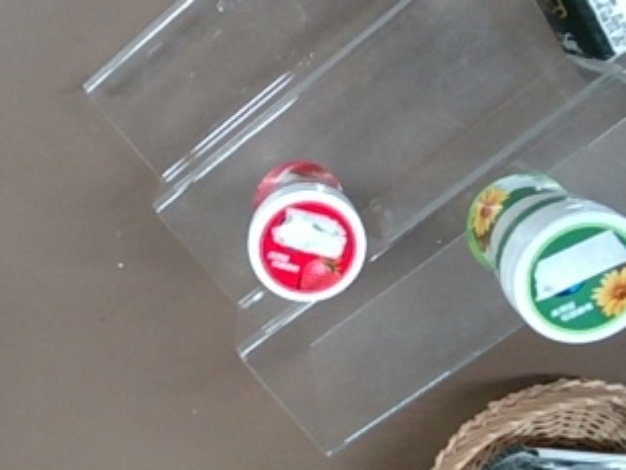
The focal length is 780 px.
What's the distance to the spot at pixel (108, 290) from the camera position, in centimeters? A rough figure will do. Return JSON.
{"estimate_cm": 54}
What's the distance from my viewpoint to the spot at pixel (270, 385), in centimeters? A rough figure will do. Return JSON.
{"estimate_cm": 40}
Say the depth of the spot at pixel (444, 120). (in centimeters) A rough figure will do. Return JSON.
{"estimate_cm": 52}
